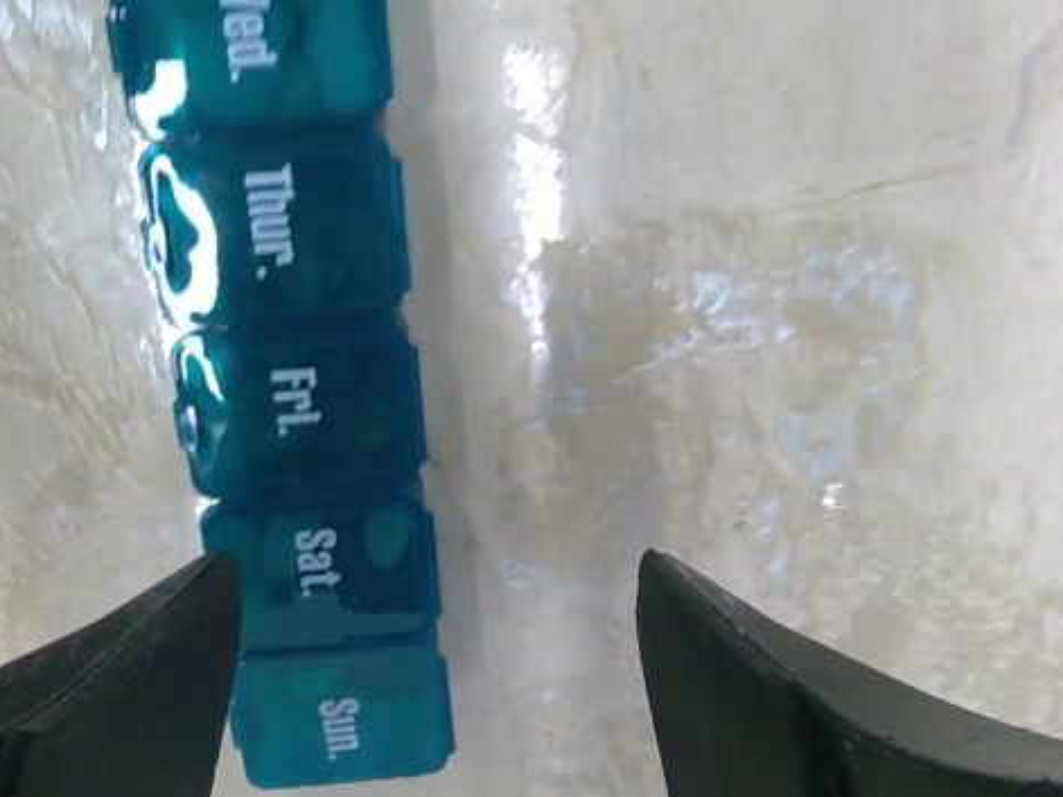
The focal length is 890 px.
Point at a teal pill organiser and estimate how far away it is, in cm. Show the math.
Position in the image: (278, 226)
Edges: (143, 239), (402, 220)
Apparent span = √((402 - 143)² + (239 - 220)²) = 260 px
Physical span ≈ 4.1 cm
Depth = focal length × physical span / apparent span = 890 × 4.1 / 260 = 14.0 cm
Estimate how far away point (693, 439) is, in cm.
17.2
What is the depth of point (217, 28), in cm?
12.8
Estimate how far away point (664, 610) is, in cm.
12.9
